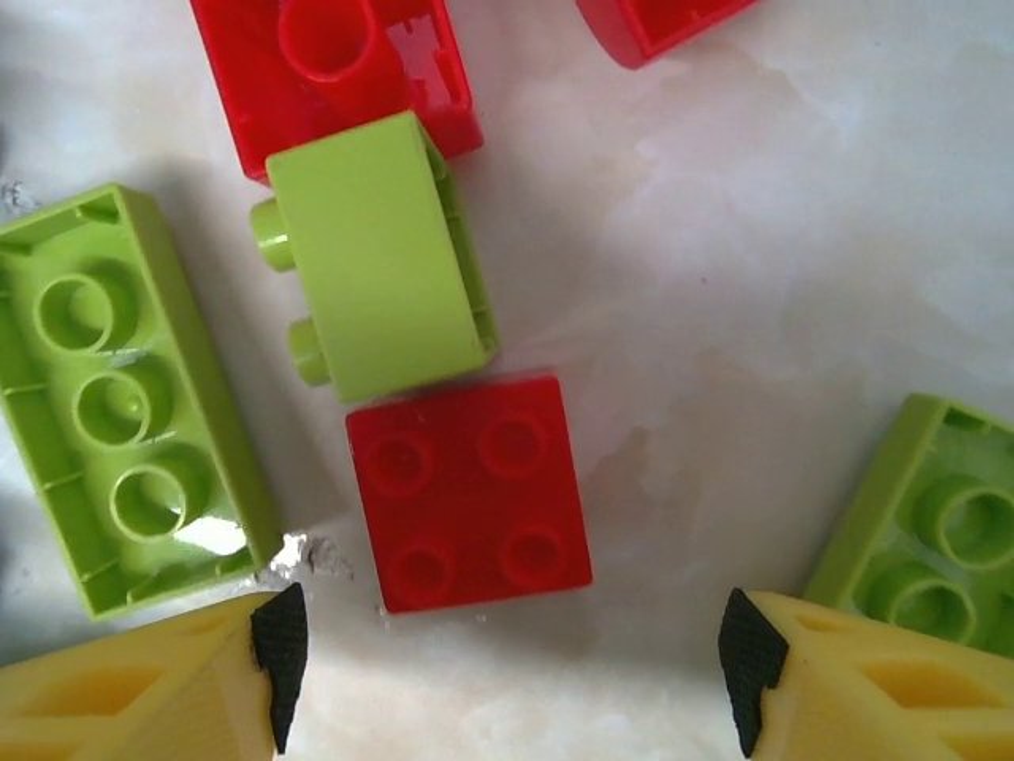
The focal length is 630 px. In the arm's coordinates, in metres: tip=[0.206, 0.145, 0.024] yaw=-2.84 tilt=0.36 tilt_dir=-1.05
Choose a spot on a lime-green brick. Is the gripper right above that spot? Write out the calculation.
Lime-green brick: at (365, 213)
Where the gripper would land: (511, 622)
Offset right in the image: about -0.017 m
Offset up in the image: about 0.058 m
Image right, in the arm's axes = (cos(yaw), sin(yaw)) = (cos(-2.84), sin(-2.84)) = (-0.955, -0.297)
Image up, in the arm's axes = (-sin(yaw), cos(yaw)) = (0.297, -0.955)
Move = offset right * image right + offset up * image up = -0.017 * (-0.955, -0.297) + 0.058 * (0.297, -0.955) = (0.033, -0.050) m
Target = tip + move = (0.206, 0.145) + (0.033, -0.050) = (0.239, 0.095) m
Length of the move = sqrt(0.033^2 + (-0.050)^2) = 0.060 m
Lined up (within 0.02 m)? 0.060 >= 0.02, so no
